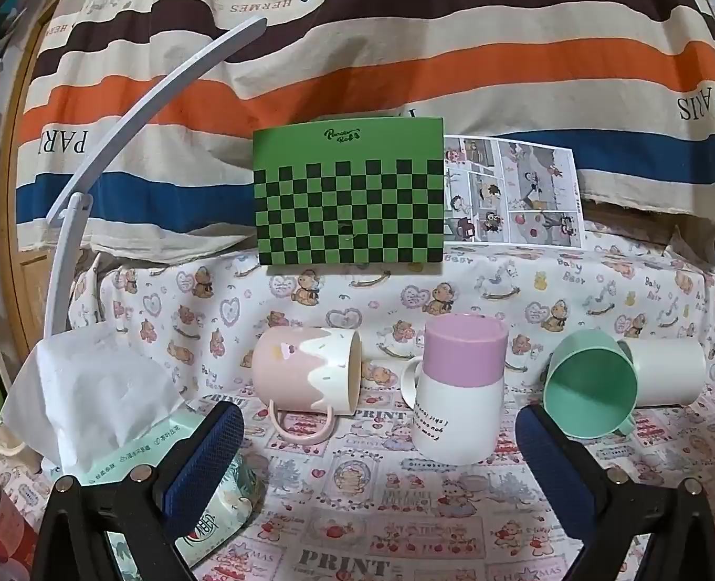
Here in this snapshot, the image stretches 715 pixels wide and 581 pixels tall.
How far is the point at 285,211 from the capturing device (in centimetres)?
28.2

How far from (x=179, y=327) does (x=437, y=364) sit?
1.020ft

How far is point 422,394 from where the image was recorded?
23.1 centimetres

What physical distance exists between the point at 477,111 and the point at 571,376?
35.2cm

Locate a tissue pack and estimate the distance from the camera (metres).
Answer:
(116, 423), 0.144 metres

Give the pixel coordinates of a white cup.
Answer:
(668, 373)

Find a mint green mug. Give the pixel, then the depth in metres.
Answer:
(589,383), 0.254 metres

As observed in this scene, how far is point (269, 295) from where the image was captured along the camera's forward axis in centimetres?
31.8

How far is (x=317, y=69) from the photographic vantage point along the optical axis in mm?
296

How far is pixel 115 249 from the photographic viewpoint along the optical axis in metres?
0.33

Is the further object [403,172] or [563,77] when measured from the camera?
[563,77]

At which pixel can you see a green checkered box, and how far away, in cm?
(350,197), 27.2 cm

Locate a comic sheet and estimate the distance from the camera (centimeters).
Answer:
(515, 192), 37.4 centimeters

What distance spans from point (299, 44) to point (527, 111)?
316 mm

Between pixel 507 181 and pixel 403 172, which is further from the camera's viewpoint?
pixel 507 181

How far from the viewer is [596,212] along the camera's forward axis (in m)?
0.37

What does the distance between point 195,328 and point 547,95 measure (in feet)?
1.86

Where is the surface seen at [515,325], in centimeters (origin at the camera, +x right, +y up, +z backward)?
(16.3, -3.5, -30.5)

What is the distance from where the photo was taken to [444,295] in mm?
304

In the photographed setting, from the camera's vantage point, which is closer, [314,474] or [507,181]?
[314,474]

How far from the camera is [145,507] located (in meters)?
0.05

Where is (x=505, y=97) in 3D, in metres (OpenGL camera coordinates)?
(0.197, 0.270, -0.354)
